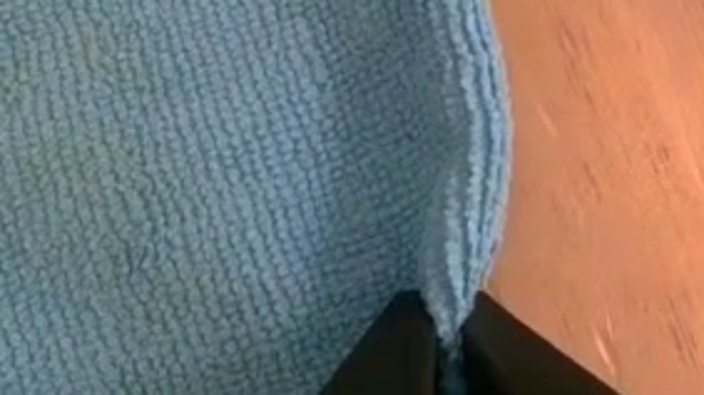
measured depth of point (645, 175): 11.6 cm
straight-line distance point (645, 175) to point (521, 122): 2.0 cm
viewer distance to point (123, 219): 11.1 cm
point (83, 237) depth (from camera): 11.0 cm
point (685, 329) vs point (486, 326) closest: point (486, 326)
